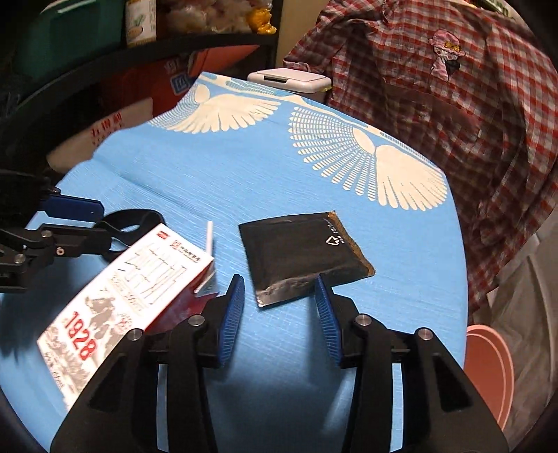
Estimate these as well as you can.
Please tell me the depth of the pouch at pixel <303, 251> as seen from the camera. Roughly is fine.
6 inches.
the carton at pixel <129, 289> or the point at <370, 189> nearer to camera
The carton at pixel <129, 289>.
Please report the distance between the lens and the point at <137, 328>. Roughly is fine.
3 inches.
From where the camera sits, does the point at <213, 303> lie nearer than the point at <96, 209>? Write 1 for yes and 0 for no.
1
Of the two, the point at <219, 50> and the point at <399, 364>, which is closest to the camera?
The point at <399, 364>.
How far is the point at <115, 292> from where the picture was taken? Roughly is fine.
3 inches.
